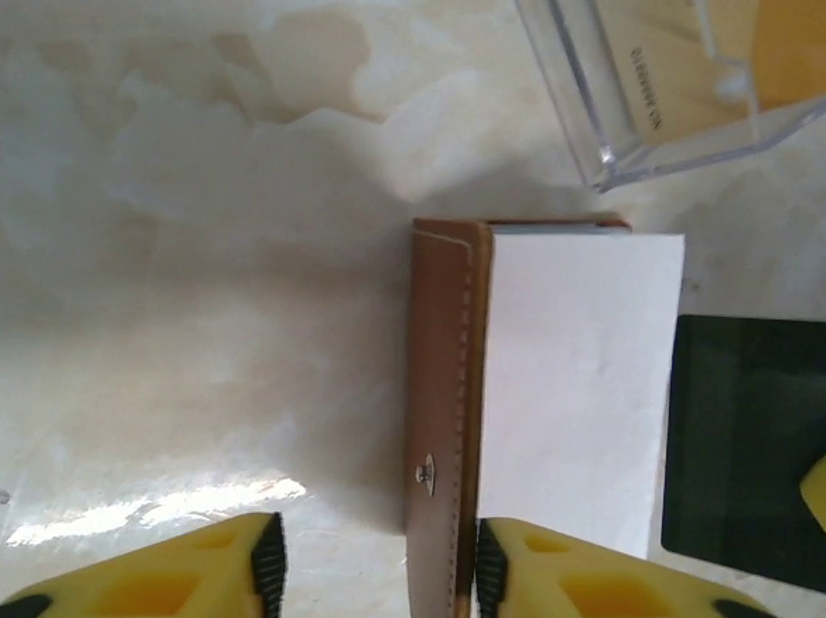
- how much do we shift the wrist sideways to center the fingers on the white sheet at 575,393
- right by 5.1 cm
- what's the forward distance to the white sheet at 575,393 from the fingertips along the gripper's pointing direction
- approx. 5.4 cm
